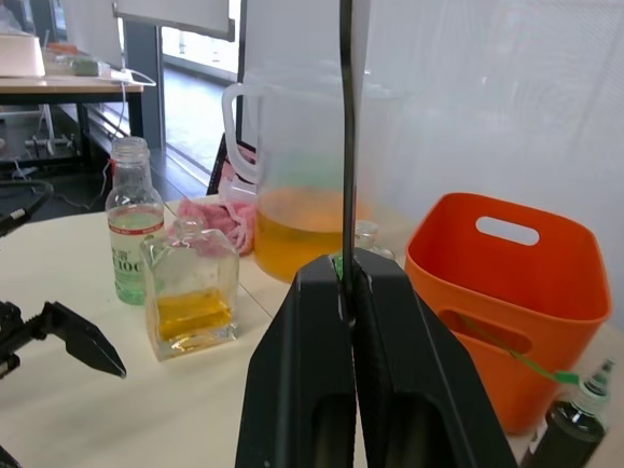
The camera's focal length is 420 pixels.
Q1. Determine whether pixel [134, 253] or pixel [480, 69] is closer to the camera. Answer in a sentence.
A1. Pixel [134, 253] sits closer.

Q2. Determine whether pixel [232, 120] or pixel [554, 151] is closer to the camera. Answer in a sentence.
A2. Pixel [232, 120] sits closer.

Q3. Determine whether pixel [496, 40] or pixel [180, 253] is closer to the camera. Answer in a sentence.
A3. Pixel [180, 253] sits closer.

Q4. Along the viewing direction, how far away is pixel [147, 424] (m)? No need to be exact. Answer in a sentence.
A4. I'd say 0.36 meters.

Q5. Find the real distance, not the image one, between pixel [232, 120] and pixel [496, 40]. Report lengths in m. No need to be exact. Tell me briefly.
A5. Around 0.52 meters, point to point.

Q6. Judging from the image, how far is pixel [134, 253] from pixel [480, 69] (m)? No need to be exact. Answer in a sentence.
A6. It's about 0.69 meters.

